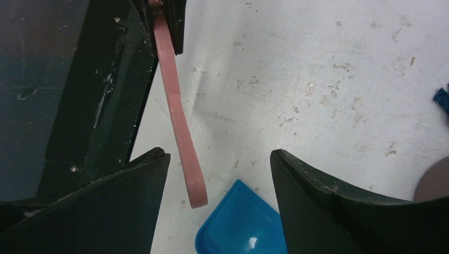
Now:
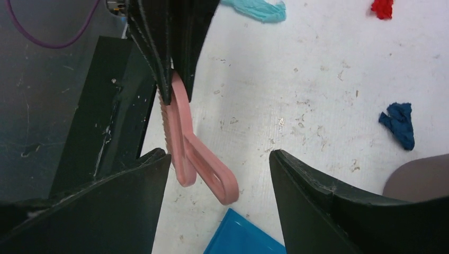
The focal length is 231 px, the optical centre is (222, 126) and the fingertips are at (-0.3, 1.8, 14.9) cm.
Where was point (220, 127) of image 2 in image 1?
[237, 86]
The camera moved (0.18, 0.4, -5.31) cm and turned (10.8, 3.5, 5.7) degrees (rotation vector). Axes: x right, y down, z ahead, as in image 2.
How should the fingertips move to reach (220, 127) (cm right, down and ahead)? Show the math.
In image 1: (237, 86)
Lens distortion: small
Without the rotation = (237, 86) rotated by (-10.8, -3.5, -5.7) degrees = (221, 129)
Disparity in y = 129 - 127 = 2 px, too small to triangulate
Estimated depth ≈ 39.3 cm
Right of the camera = (x - centre x) × depth / focal length = (220 - 222) × 39.3 / 231 = -0.3 cm
Down from the camera = (y - centre y) × depth / focal length = (127 - 126) × 39.3 / 231 = 0.2 cm
Offset = (right, down, depth) - fingertips = (-0.3, 0.2, 39.3) - (-0.3, 1.8, 14.9) = (0.0, -1.6, 24.4) cm
Is that point where the fingertips would close? no
